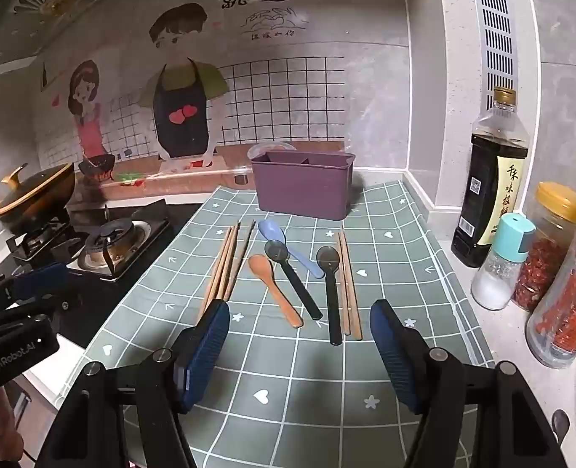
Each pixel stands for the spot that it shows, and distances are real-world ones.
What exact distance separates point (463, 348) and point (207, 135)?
0.639 meters

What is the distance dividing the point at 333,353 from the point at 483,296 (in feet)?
0.668

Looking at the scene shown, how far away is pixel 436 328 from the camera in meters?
0.238

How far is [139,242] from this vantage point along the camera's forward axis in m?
0.445

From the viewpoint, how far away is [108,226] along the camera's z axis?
449 millimetres

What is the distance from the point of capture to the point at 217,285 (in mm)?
335

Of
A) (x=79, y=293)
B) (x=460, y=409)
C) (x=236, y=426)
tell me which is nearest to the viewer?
(x=460, y=409)

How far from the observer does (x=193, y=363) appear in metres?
0.071

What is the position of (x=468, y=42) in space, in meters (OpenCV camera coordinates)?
(0.257, -0.280, 0.228)

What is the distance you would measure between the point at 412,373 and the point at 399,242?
0.355 metres

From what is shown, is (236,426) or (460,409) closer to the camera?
(460,409)

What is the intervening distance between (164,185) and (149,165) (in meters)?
0.078

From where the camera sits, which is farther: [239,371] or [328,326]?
[328,326]

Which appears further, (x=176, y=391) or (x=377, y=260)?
(x=377, y=260)

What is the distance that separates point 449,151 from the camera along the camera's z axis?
12.85 inches

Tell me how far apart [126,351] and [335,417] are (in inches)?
9.44

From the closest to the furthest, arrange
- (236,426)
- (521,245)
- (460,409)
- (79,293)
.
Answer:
(460,409)
(236,426)
(521,245)
(79,293)

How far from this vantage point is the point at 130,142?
24.10 inches

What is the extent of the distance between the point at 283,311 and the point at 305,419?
0.433 ft

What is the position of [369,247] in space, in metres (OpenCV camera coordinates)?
(0.126, 0.021, 0.387)

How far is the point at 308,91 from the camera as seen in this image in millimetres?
490

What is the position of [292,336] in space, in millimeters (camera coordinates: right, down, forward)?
(4, 108, 260)

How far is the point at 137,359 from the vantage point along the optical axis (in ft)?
0.767
